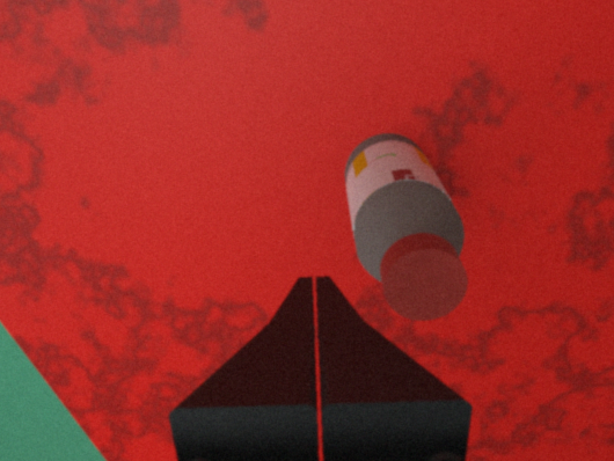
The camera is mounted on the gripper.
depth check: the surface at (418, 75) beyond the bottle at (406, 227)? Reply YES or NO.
YES.

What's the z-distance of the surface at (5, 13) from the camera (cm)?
Approx. 28.2 centimetres.

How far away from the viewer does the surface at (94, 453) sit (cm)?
Approx. 167.7 centimetres.

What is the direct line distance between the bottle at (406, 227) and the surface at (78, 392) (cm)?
Approx. 27.7 centimetres.

